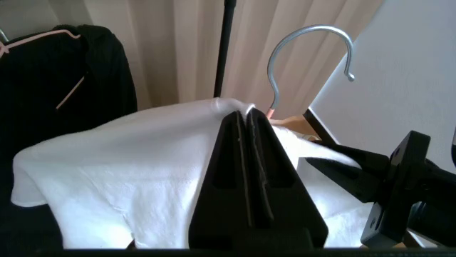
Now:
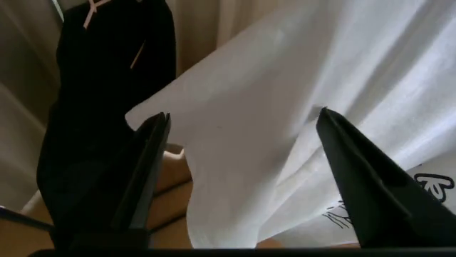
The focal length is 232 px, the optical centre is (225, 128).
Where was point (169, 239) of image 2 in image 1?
out of view
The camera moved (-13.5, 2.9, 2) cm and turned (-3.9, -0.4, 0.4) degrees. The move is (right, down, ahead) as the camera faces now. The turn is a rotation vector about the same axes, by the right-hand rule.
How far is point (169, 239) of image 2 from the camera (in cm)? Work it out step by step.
Same point in image 1: out of view, so can't triangulate
Depth by eye: about 113.8 cm
